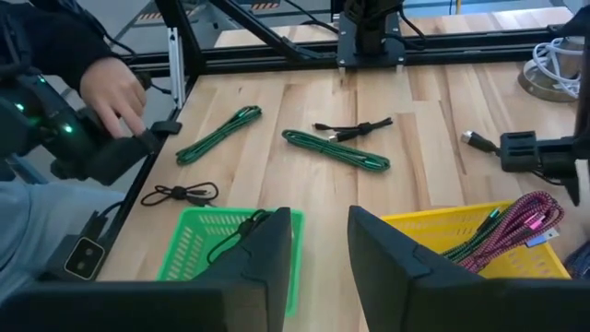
Estimate the straight-line distance from the gripper tips to the green basket located at [199, 244]. Use cm. Tell me briefly. -> About 31.0 centimetres from the green basket located at [199, 244].
